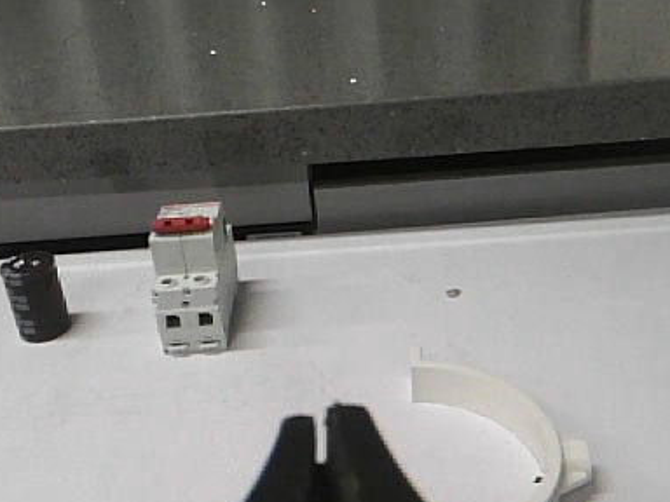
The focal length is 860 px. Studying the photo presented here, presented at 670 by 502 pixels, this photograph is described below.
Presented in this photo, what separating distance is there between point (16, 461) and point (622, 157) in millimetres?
418

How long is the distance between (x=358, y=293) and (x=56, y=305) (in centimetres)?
17.9

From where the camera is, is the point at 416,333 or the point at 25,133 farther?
the point at 25,133

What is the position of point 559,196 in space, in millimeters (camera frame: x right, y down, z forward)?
(152, -37, 589)

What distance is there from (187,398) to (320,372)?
0.230 feet

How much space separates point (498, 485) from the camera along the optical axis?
0.37 meters

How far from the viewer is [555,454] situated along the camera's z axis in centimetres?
35.8

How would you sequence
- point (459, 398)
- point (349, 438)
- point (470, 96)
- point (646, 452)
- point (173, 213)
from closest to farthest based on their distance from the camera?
point (349, 438) < point (646, 452) < point (459, 398) < point (173, 213) < point (470, 96)

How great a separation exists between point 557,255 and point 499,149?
7.7 centimetres

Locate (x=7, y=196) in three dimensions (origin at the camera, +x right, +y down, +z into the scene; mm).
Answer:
(-223, -38, 584)

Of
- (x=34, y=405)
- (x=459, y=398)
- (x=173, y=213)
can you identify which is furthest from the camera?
(x=173, y=213)

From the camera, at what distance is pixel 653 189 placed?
23.08 inches

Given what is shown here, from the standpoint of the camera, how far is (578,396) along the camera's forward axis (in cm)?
41.9

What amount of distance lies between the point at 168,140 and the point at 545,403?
0.941ft

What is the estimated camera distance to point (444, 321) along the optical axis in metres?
0.49

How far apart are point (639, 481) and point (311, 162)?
11.18 inches

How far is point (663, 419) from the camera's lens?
40.0 cm

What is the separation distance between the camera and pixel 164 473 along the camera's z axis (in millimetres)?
393

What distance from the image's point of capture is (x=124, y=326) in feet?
1.67

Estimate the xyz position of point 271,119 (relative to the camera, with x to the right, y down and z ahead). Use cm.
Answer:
(-4.0, -8.4, 54.3)

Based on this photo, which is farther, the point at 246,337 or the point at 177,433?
the point at 246,337

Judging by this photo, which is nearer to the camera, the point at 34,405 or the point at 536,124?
the point at 34,405

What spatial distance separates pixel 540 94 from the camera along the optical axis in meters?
0.54
